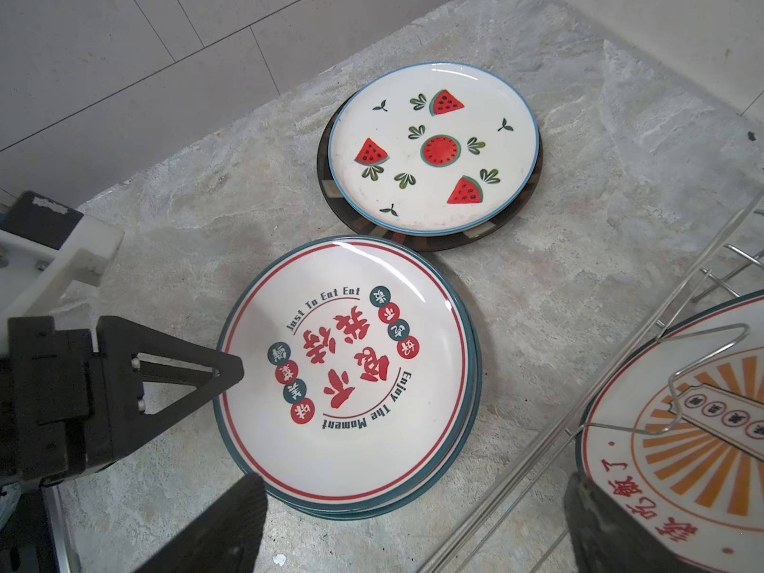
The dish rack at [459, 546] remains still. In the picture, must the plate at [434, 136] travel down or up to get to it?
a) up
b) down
b) down

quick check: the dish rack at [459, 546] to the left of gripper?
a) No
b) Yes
a) No

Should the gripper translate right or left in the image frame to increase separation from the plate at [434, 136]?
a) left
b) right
a) left

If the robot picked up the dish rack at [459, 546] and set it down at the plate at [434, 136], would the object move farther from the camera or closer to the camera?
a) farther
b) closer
a) farther

